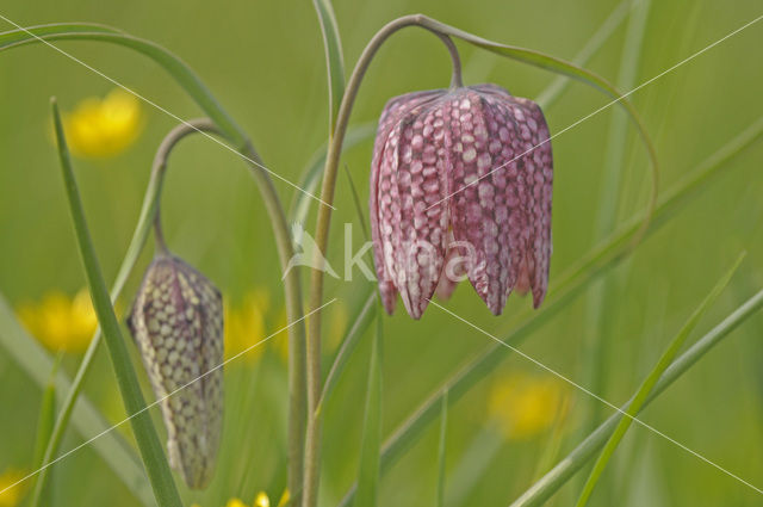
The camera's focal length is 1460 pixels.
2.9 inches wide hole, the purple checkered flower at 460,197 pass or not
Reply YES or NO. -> YES
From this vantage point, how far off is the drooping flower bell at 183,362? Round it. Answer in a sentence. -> I'd say 10 inches.
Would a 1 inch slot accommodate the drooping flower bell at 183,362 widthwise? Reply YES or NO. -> YES
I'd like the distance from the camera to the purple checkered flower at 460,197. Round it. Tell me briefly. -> Maybe 9 inches.
